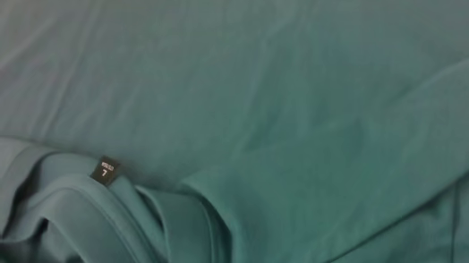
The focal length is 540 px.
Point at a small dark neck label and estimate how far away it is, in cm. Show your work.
Pixel: (104, 173)
Edge pixels: (99, 182), (112, 159)
Span in the image = sqrt((112 - 99)^2 + (182 - 159)^2) = 26 px
Physical span: about 1.4 cm
Depth = focal length * physical span / span in the image = 540 * 1.4 / 26 = 29.1 cm
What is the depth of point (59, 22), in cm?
45.3
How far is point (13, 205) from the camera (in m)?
0.34
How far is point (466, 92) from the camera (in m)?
0.26
